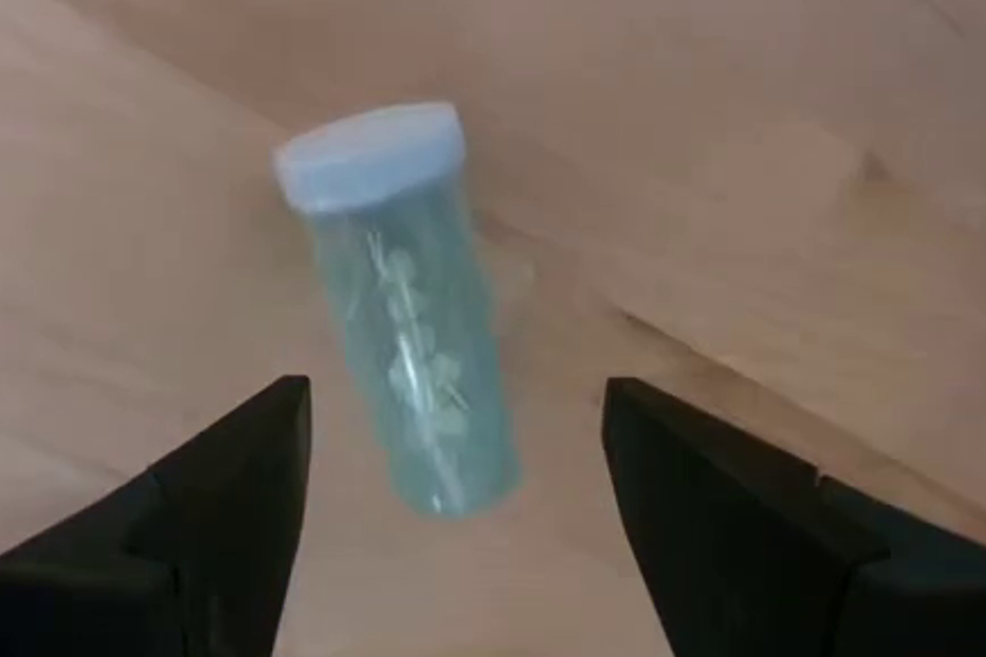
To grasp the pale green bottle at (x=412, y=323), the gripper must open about 1.1 inches.
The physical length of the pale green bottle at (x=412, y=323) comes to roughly 3.0 inches.
